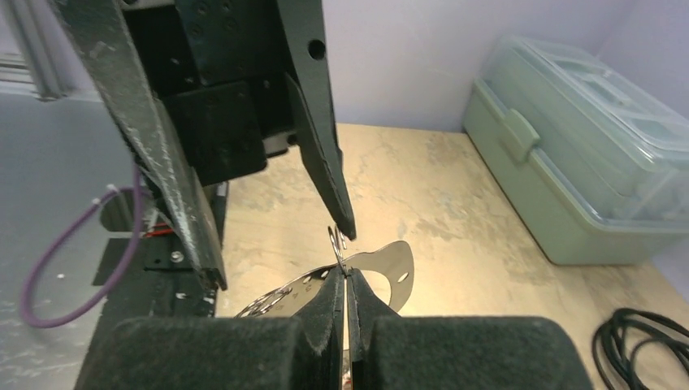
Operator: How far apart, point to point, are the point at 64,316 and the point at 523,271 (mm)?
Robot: It comes to 564 mm.
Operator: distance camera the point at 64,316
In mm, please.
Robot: Roughly 320 mm from the viewpoint.
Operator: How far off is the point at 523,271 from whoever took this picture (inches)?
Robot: Estimated at 20.8 in.
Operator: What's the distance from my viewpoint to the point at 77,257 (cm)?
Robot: It's about 39.9 cm away.
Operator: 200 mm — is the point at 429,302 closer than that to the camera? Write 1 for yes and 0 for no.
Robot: 0
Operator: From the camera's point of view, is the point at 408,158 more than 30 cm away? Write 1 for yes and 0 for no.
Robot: 1
